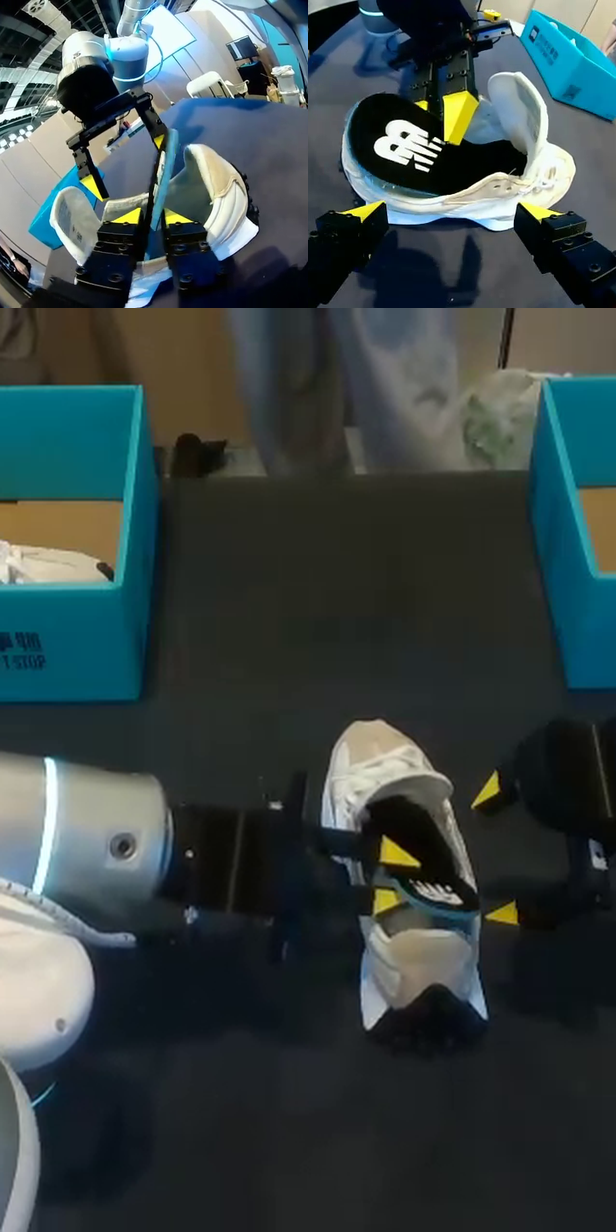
Along the viewing direction, how far away is the black insole at 415,151? [m]
0.115 metres
dist the black insole at 415,151 to the spot at pixel 601,189? [m]
0.376 metres
Please compare the spot at pixel 486,52 and the spot at pixel 385,193 and say which is nearer to the camera.
The spot at pixel 385,193
At what distance from the camera does the spot at pixel 492,106 appear? [m]
0.156 metres
Camera-to-spot at pixel 392,0 range? [m]
0.097 metres
Straight-line distance, the spot at pixel 497,28 to the spot at pixel 385,193? [m]
0.162 metres
Depth-wise, the spot at pixel 497,28 or the spot at pixel 601,189: which comes first?
The spot at pixel 497,28
